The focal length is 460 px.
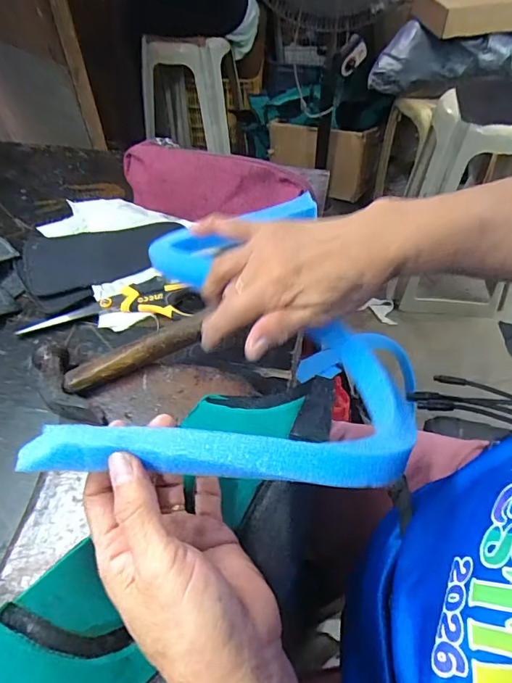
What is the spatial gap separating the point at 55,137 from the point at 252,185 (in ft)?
4.189

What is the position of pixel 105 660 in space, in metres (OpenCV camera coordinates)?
(-0.070, 0.149, 0.216)

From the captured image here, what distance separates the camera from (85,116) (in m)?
1.323

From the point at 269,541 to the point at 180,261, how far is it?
237 mm

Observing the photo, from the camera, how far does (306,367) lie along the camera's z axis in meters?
0.362

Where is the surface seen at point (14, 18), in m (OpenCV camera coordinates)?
(-0.668, -0.892, 1.278)

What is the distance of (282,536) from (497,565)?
0.424 ft

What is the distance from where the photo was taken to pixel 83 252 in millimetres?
490

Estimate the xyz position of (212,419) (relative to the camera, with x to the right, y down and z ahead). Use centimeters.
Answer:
(-3.0, 5.4, 32.3)

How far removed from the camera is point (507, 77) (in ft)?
4.161

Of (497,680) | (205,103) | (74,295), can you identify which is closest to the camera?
(497,680)

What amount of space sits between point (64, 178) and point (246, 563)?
1.795ft

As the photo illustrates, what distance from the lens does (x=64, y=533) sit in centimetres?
29.8

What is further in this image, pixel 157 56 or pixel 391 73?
pixel 157 56

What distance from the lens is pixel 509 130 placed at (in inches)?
39.91

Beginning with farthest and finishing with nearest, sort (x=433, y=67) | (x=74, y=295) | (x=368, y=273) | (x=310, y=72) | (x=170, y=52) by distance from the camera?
(x=310, y=72)
(x=170, y=52)
(x=433, y=67)
(x=74, y=295)
(x=368, y=273)

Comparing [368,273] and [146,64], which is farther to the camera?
[146,64]

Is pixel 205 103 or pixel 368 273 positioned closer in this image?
pixel 368 273

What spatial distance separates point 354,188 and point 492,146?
0.696 meters

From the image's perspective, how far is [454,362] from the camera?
1.329 meters

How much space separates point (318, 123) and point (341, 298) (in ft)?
4.707

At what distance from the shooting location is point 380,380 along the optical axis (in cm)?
31.5

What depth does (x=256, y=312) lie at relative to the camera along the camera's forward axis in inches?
12.39
